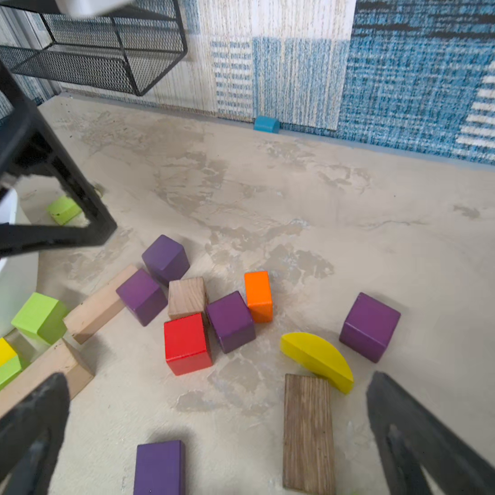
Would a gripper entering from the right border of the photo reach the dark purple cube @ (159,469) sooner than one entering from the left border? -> no
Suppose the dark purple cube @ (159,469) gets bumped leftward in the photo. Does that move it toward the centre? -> no
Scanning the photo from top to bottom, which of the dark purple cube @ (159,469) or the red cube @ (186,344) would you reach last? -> the dark purple cube
